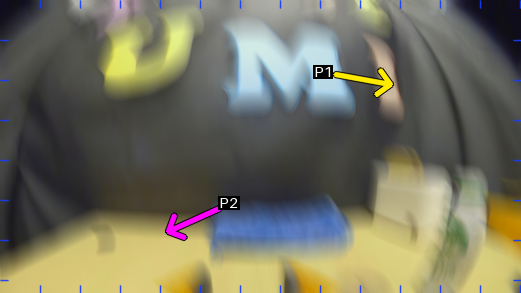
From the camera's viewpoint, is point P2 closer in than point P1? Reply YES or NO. YES.
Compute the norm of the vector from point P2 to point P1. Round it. 38 inches.
